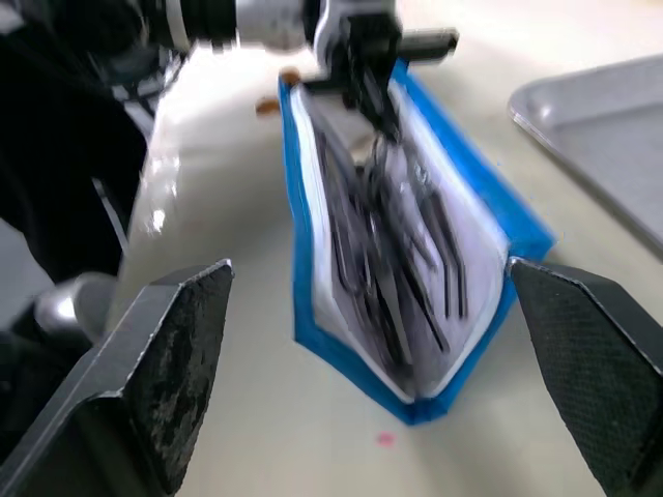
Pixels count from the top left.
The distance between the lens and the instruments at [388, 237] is 20.1 cm.
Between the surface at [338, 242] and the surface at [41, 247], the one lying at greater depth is the surface at [41, 247].
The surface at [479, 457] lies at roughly 14.8 cm from the camera.
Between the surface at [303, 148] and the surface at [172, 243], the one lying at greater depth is the surface at [172, 243].
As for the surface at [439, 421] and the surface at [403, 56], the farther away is the surface at [403, 56].
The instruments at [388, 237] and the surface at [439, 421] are 8.6 cm apart.
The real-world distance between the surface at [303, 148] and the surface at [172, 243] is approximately 14.6 cm.
